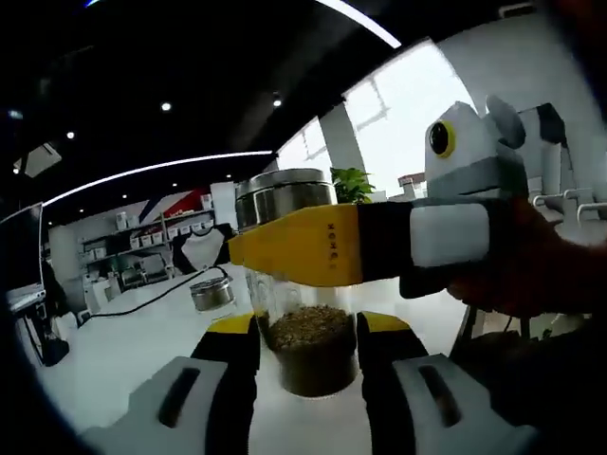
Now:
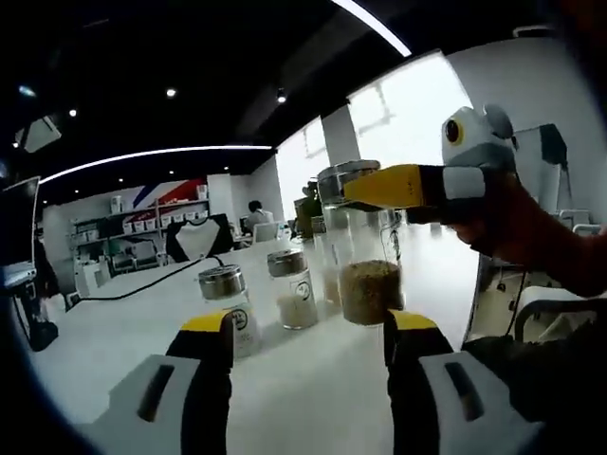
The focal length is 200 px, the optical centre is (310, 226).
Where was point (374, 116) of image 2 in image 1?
[370, 111]
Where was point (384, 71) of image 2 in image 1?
[377, 65]
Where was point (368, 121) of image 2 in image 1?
[365, 117]
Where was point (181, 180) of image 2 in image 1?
[185, 191]
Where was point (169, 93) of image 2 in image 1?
[164, 107]
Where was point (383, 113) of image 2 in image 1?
[380, 107]
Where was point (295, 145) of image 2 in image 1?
[295, 147]
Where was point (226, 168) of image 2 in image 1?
[228, 176]
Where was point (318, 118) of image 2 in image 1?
[315, 119]
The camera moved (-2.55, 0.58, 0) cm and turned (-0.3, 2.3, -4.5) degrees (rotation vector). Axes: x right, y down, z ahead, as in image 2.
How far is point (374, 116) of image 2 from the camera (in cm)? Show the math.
Same point in image 1: (370, 111)
Lens distortion: too large to triangulate
Depth ≈ 237.3 cm
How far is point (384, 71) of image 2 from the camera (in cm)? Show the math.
Same point in image 1: (377, 65)
Lens distortion: too large to triangulate
Depth ≈ 194.0 cm
